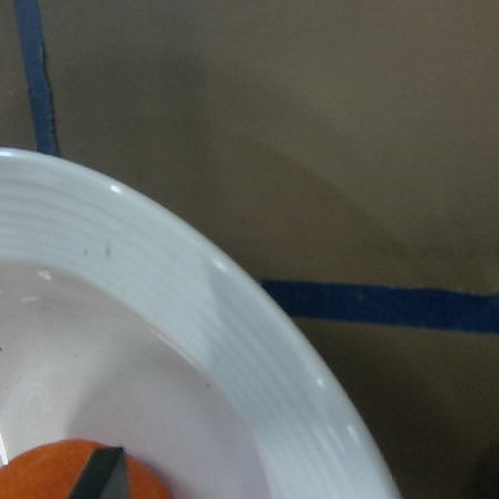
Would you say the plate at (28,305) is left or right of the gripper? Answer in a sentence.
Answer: The plate at (28,305) lies to the gripper's left.
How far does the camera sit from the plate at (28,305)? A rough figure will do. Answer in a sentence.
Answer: The plate at (28,305) is at a depth of 7 inches.
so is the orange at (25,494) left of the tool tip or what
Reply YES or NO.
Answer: YES.
